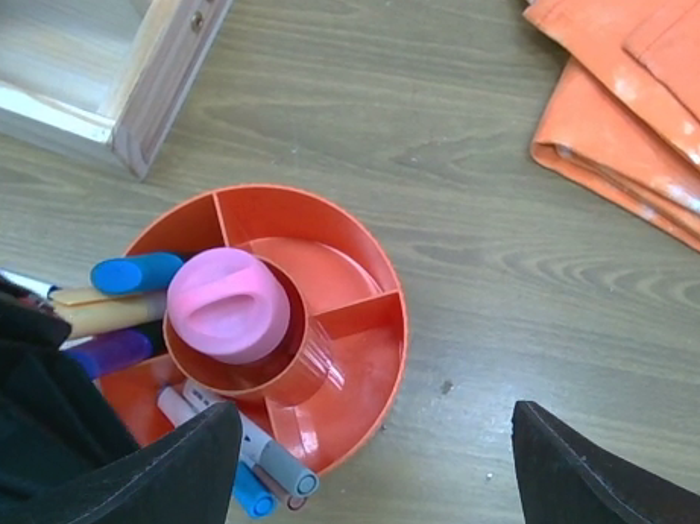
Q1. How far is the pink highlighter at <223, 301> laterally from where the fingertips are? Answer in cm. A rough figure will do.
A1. Left 6 cm.

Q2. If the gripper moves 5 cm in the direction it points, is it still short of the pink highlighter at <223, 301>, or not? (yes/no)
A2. Yes.

